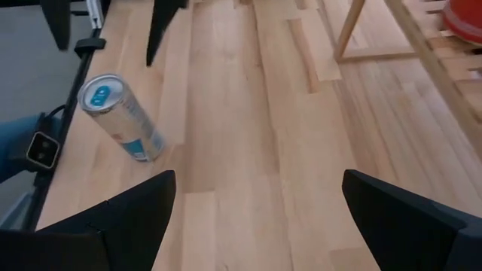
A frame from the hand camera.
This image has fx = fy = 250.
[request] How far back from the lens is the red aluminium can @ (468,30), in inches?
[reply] The depth is 8.4 inches.
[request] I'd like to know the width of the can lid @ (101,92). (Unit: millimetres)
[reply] Maybe 49 millimetres.
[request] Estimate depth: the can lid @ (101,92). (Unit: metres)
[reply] 0.259 metres or so.
